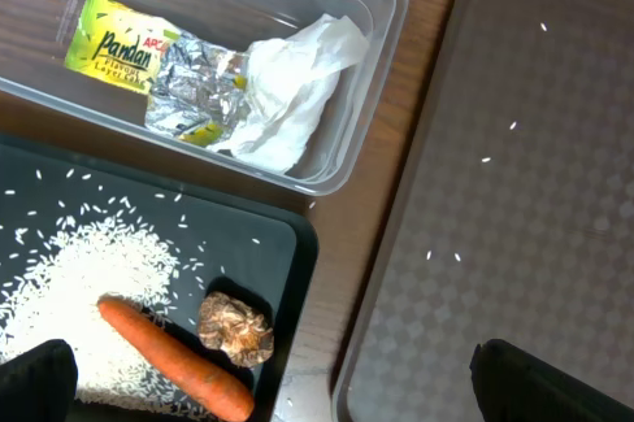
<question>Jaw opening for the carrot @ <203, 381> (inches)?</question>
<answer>1 inch.</answer>
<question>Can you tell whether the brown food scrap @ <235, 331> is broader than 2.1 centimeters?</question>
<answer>Yep.</answer>
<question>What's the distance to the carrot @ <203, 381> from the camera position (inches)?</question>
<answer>12 inches.</answer>
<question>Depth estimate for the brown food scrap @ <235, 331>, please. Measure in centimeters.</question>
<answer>30 centimeters.</answer>
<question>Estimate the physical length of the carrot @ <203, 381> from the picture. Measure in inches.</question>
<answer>5 inches.</answer>
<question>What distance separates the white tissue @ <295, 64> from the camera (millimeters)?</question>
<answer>282 millimeters.</answer>
